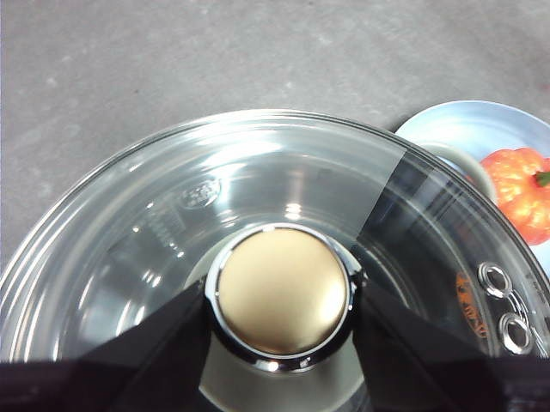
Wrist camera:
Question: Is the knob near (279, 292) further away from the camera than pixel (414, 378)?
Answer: Yes

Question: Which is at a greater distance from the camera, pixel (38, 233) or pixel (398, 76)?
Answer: Pixel (398, 76)

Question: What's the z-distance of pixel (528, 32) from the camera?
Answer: 45.7 centimetres

